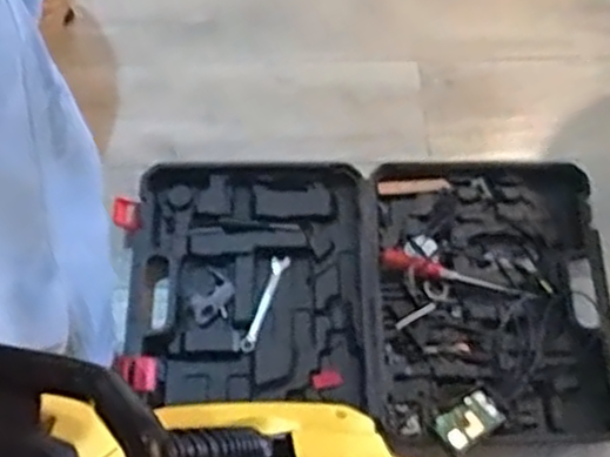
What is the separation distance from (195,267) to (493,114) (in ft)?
1.667

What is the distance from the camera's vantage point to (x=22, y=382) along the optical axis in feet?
1.711

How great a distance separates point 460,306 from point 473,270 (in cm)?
5.9

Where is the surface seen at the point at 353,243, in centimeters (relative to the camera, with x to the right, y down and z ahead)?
(6.9, 2.2, 123.5)

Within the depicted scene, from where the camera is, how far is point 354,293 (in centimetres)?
117.9

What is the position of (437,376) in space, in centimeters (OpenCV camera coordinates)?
(17.9, 20.0, 116.4)

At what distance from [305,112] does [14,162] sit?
0.830m

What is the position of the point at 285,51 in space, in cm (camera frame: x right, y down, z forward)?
(-3.4, -30.4, 147.3)

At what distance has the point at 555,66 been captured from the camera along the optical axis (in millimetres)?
1400

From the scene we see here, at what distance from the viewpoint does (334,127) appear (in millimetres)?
1359

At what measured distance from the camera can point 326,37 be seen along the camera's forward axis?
1.481m

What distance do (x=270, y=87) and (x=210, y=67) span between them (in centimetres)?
10.7

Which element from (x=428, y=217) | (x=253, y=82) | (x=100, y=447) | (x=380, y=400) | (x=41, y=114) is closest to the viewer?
(x=100, y=447)

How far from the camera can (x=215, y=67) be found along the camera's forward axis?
1.444 meters

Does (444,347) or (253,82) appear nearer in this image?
(444,347)

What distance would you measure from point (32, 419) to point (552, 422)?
776 mm

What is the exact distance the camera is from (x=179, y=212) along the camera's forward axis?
1.268m

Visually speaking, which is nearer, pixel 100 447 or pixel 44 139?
pixel 100 447

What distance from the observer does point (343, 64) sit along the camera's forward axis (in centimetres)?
144.0

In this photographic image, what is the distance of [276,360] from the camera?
1.172 m

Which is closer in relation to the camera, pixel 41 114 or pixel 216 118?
pixel 41 114

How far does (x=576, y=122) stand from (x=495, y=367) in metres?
0.462

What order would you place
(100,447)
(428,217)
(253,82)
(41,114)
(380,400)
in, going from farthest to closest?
1. (253,82)
2. (428,217)
3. (380,400)
4. (41,114)
5. (100,447)
